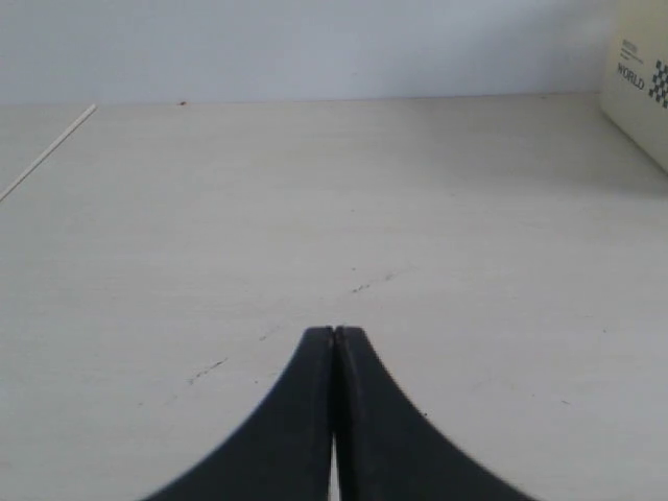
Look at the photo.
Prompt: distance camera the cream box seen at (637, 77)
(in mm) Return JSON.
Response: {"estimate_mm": 512}

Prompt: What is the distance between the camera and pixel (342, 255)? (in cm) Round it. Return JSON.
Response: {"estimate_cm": 42}

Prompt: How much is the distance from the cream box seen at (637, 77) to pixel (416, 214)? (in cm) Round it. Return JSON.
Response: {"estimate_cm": 27}

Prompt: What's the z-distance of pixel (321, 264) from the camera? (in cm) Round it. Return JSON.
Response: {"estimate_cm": 41}

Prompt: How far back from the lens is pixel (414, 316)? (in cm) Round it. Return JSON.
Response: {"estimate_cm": 36}

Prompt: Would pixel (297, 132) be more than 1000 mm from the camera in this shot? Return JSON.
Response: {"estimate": false}

